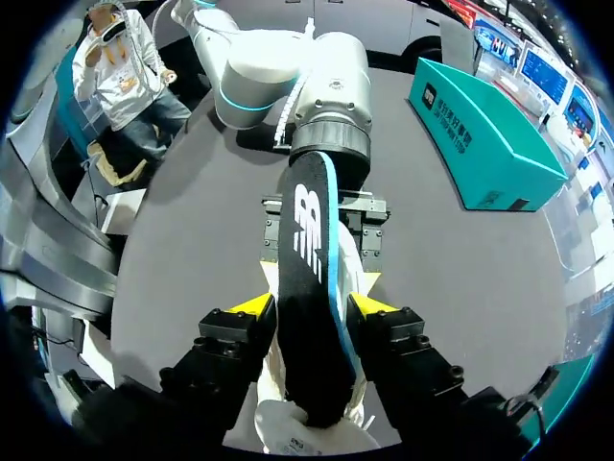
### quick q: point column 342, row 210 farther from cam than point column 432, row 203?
Nope.

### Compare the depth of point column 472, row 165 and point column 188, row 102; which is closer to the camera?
Point column 472, row 165.

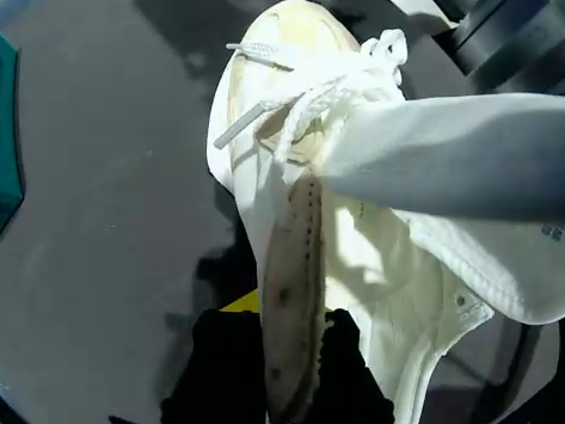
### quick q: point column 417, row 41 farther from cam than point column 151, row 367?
Yep.

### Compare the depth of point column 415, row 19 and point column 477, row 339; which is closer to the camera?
Point column 477, row 339.

